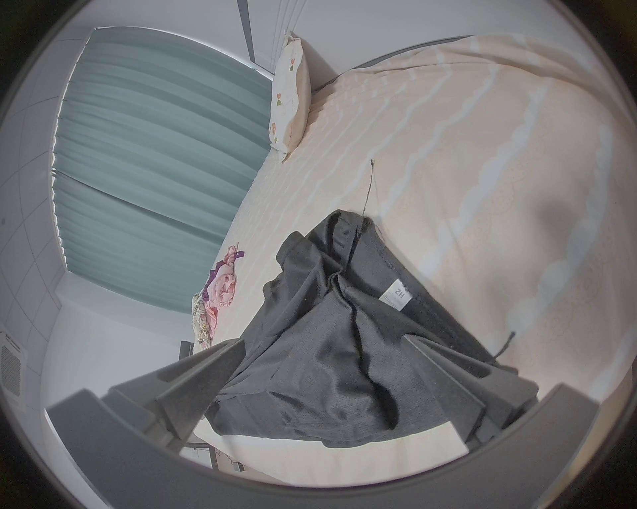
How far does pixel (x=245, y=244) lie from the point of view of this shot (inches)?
Roughly 24.0 in
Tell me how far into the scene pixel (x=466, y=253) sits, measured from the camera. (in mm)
Roughly 93 mm
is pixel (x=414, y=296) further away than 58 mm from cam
Yes
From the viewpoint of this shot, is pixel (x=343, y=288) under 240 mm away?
Yes
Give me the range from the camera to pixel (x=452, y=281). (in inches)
Roughly 3.8 in
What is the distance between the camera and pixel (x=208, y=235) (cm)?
Roughly 166.6 cm
